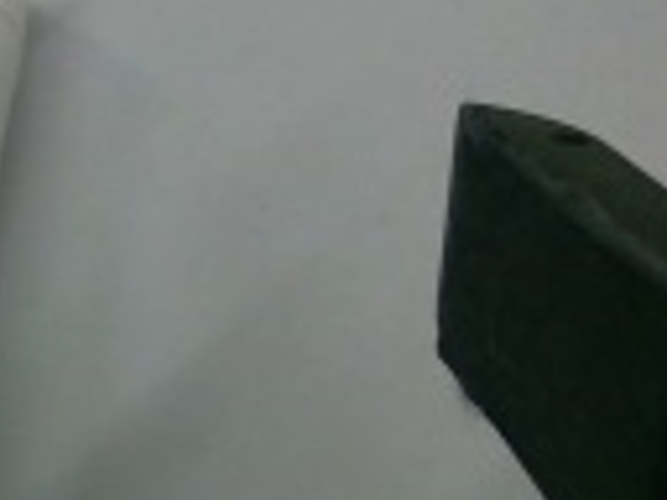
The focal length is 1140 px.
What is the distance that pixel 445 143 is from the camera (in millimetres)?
177

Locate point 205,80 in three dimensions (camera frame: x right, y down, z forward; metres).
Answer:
(-0.020, -0.027, 0.179)

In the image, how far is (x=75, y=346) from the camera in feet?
0.512

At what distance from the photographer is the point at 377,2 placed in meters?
0.189

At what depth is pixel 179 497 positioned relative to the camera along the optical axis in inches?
5.85

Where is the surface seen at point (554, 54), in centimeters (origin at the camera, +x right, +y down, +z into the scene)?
(3.4, -3.1, 18.7)

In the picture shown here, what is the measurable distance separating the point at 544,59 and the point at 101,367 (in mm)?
85

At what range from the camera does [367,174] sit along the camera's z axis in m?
0.173

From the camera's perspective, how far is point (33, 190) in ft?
0.546

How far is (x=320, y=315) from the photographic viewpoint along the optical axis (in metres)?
0.162

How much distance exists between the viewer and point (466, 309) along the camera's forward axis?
10.4cm

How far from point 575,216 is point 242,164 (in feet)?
0.297

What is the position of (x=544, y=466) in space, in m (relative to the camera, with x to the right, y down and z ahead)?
(0.015, 0.016, 0.095)

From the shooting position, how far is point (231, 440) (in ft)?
0.501

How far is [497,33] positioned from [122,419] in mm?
86
